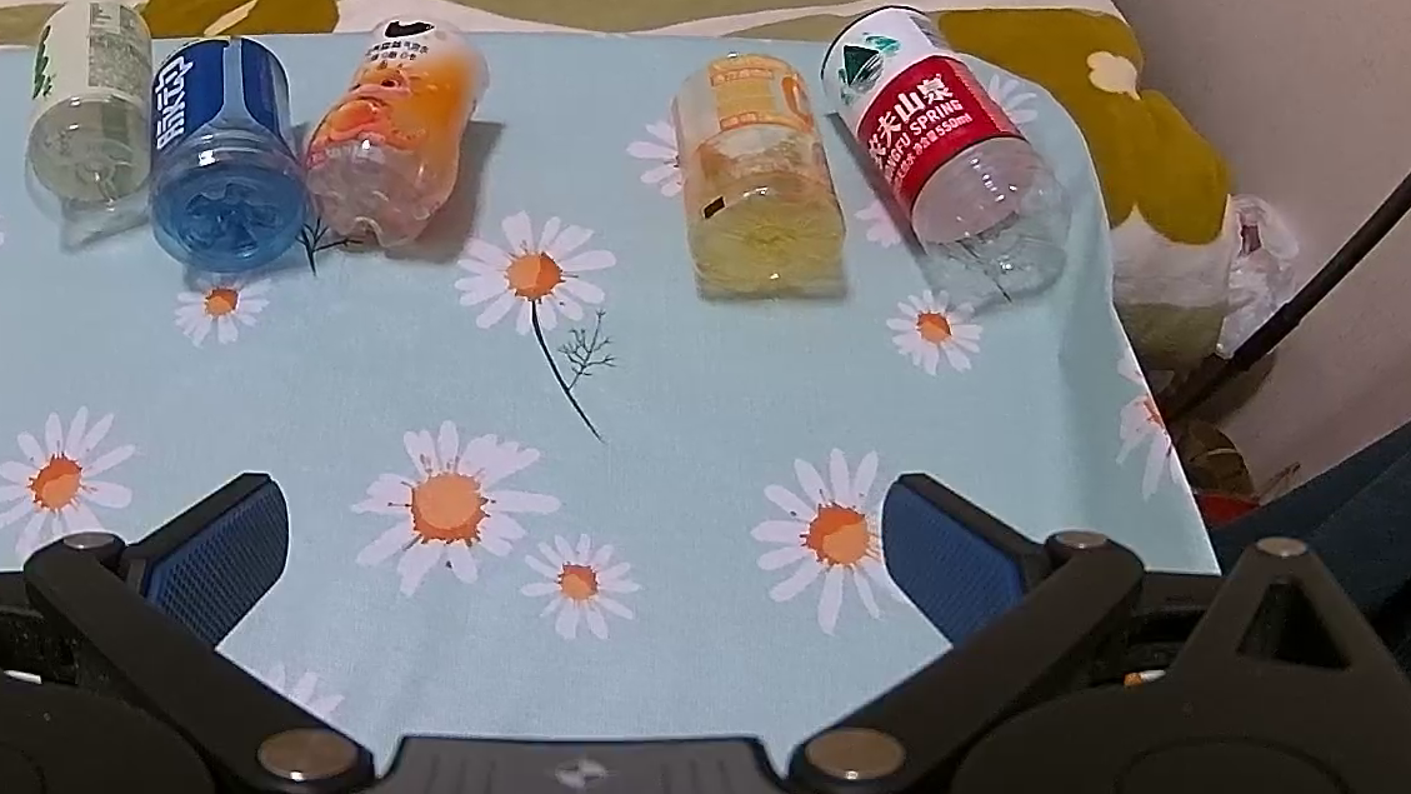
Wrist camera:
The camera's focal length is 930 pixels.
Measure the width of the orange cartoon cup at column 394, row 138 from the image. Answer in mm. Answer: 55 mm.
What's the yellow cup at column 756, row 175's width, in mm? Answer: 56 mm.
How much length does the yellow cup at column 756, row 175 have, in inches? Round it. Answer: 4 in.
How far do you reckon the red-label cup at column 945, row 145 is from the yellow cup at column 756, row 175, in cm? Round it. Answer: 8 cm.
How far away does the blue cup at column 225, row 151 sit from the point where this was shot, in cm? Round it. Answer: 33 cm.
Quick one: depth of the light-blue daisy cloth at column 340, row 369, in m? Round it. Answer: 0.34 m.
